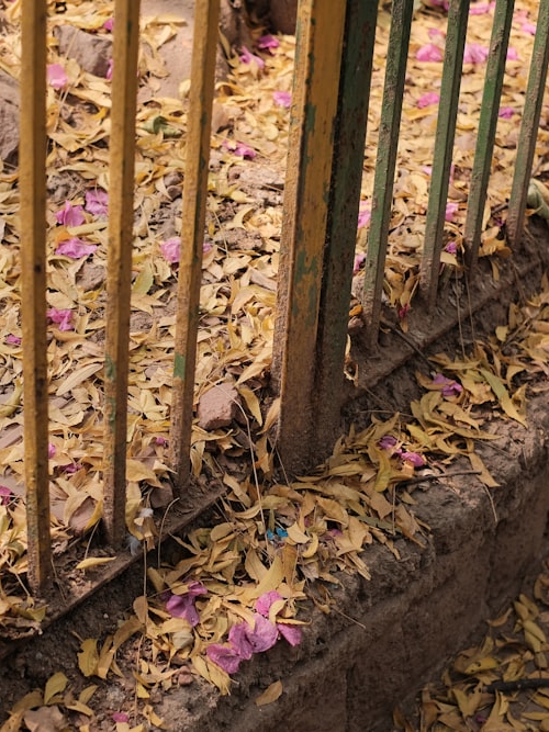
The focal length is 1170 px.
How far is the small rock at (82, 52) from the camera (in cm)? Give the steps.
Endpoints: (55, 35), (111, 56)
Actual size ≈ 14.8 cm
Size in the image = sqrt((111 - 55)^2 + (56 - 35)^2) = 60 px
Distance from the camera = focal length * actual size / size in the image = 1170 * 14.8 / 60 = 288.6 cm
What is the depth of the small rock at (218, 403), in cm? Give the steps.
Endpoints: (218, 384), (218, 429)
Actual size ≈ 8.0 cm
Size in the image = 429 - 384 = 45 px
Distance from the camera = focal length * actual size / size in the image = 1170 * 8.0 / 45 = 208.0 cm
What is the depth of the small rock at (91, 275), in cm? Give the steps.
Endpoints: (76, 277), (106, 277)
Actual size ≈ 6.3 cm
Size in the image = 106 - 76 = 30 px
Distance from the camera = focal length * actual size / size in the image = 1170 * 6.3 / 30 = 245.7 cm
